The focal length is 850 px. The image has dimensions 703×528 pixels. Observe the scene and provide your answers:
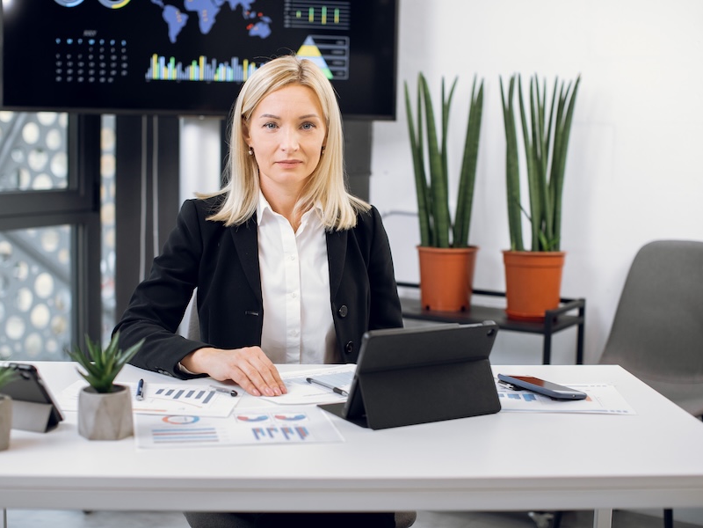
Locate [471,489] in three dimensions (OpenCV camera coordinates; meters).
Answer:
(0.17, 0.32, 1.23)

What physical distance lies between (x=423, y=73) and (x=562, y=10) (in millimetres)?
628

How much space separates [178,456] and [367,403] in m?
0.34

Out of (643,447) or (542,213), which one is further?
(542,213)

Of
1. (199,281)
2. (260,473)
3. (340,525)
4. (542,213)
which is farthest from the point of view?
(542,213)

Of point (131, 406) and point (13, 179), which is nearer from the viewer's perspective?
point (131, 406)

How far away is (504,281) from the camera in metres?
3.52

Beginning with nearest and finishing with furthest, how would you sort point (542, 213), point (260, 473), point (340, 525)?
point (260, 473)
point (340, 525)
point (542, 213)

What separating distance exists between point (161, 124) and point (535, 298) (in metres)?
1.69

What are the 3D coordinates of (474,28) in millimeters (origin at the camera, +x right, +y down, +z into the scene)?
(506, -970, 3532)

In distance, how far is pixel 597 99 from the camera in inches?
129

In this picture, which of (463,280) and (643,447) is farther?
(463,280)

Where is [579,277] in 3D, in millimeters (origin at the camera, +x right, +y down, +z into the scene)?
(901, 54, 3389)

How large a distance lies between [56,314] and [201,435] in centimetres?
231

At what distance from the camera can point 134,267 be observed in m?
3.55

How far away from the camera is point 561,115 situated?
10.1ft

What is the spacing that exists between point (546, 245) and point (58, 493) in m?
2.27

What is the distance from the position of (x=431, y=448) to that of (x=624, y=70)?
232cm

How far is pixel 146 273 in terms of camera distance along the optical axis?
11.7ft

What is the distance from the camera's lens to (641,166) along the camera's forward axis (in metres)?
3.23

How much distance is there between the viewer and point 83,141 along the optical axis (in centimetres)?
338

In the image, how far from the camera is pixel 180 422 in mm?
1433

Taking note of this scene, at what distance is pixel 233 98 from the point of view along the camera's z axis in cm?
311
